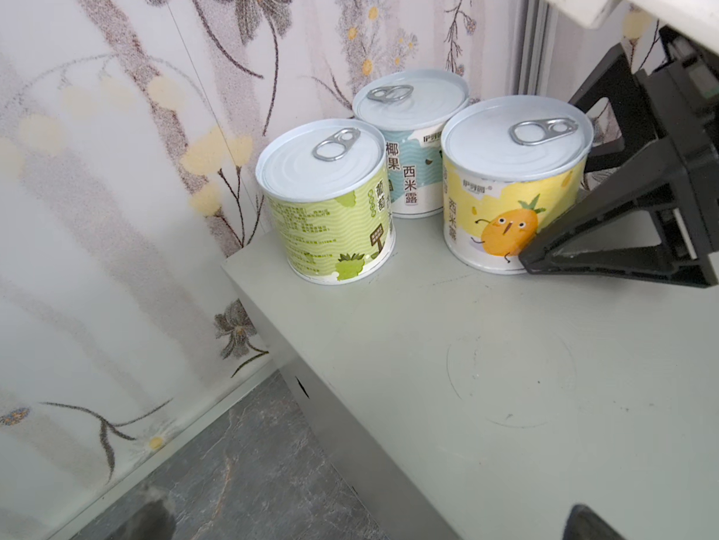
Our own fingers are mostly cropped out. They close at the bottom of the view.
From the wrist camera, does the blue-white can located at (409, 101) show up left or right of the gripper?
(a) left
(b) right
b

What lateral and vertical jog brings the TCP onto the line toward the green can located at (320, 170)?
(a) 2 cm to the left and 5 cm up
(b) 2 cm to the right and 5 cm down
(c) 2 cm to the right and 5 cm up
(d) 2 cm to the left and 5 cm down
a

Should the hand be moved left or right to match up with the yellow can located at (519, 140)?
(a) left
(b) right
b

Along the line the hand is pointing, how far ahead of the fingertips does the blue-white can located at (409, 101) lie?
(a) 10 cm
(b) 21 cm
b

From the fingertips, how far forward (along the gripper axis) is the yellow can located at (519, 140)?
(a) 33 cm
(b) 15 cm
b

